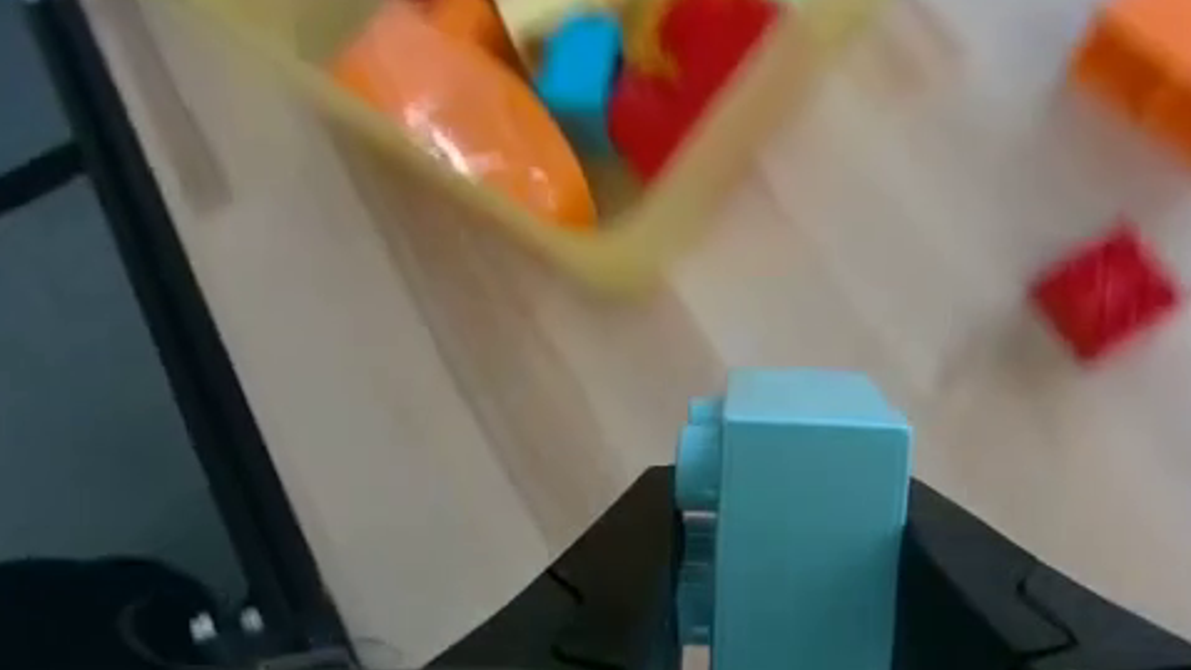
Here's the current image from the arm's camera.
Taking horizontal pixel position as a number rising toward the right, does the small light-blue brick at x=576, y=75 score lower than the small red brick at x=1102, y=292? yes
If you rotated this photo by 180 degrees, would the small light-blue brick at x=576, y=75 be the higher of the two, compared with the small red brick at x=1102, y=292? no
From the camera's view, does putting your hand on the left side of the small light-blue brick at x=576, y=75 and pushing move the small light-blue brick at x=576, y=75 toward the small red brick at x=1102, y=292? yes
